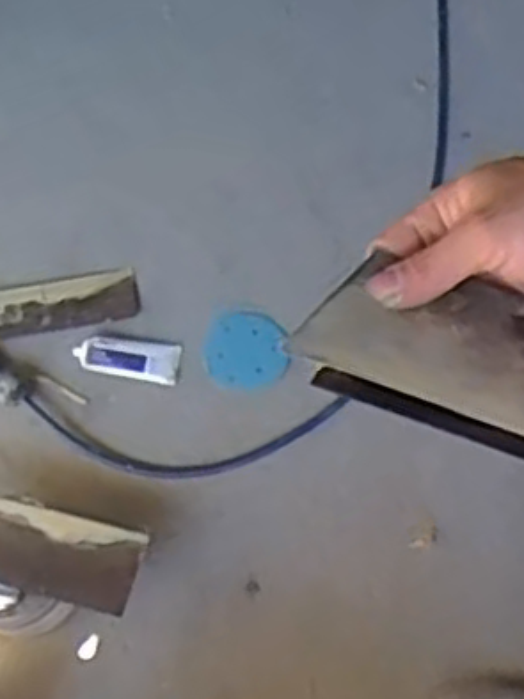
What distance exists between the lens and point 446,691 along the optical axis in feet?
4.12

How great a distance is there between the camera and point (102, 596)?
1.25m

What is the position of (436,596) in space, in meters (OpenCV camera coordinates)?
(0.217, 0.307, 1.336)

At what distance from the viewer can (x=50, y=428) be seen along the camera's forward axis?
1.43 meters

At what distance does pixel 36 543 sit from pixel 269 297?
0.48 m

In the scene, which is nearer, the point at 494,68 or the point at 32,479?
the point at 32,479

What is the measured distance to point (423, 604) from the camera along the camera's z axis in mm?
1338

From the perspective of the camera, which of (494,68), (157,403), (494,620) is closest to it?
(494,620)

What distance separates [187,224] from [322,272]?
0.706 feet

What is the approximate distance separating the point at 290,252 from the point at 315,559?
0.47 metres

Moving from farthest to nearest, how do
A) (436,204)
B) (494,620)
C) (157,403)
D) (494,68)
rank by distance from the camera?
(494,68), (157,403), (494,620), (436,204)

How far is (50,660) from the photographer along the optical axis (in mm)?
1341

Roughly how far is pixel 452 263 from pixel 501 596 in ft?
3.12

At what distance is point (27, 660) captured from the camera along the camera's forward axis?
133.9cm

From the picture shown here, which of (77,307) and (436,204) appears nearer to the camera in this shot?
(436,204)

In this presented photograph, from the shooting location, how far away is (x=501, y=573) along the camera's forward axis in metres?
1.33

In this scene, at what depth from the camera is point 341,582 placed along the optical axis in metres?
1.36

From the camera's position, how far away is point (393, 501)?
1371mm

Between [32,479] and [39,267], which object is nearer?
[32,479]

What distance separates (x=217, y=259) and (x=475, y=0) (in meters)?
0.60

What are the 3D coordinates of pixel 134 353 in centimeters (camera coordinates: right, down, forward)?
(-17.4, 0.5, 147.3)

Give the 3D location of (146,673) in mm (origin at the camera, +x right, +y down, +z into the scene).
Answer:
(-139, 393, 1337)

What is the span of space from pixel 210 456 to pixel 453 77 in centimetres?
70.8
